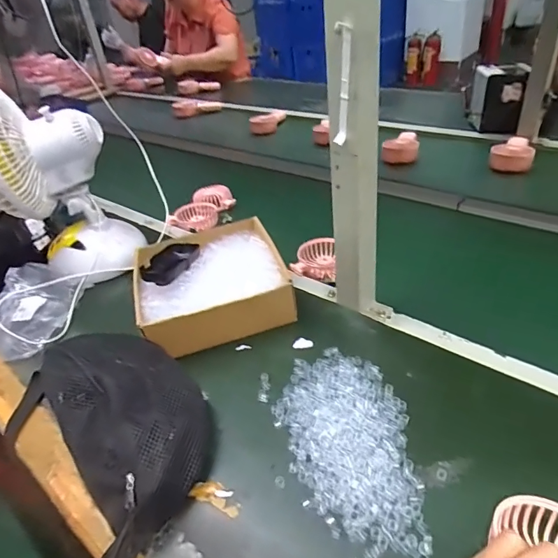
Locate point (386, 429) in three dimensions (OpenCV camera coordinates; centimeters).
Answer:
(11.1, 15.5, 44.8)

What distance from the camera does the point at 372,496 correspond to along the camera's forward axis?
394mm

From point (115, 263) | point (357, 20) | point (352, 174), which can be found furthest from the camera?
point (115, 263)

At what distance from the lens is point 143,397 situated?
448mm

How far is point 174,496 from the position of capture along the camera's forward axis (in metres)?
0.41

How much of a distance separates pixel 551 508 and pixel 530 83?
0.97 meters

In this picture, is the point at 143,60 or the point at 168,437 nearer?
the point at 168,437

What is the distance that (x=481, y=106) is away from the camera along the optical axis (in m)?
1.15

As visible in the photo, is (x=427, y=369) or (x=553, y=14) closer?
(x=427, y=369)

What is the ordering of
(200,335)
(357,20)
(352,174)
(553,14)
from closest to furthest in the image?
1. (357,20)
2. (352,174)
3. (200,335)
4. (553,14)

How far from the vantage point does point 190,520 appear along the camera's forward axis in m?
0.41

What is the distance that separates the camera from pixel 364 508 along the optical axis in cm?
38.9

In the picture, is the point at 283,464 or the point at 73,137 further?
the point at 73,137

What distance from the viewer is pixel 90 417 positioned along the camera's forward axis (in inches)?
17.76

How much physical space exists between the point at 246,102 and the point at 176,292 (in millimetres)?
1651

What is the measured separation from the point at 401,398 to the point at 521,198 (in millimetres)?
724

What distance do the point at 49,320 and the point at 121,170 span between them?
0.914 feet

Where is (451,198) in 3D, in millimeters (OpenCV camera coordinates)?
(341, -159, 862)

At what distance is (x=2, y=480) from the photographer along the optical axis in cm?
111.0

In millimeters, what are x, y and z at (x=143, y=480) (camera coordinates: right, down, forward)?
(-124, 183, 396)

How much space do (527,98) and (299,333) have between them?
2.806ft

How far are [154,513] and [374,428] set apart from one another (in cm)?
22.6

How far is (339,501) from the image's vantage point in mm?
398
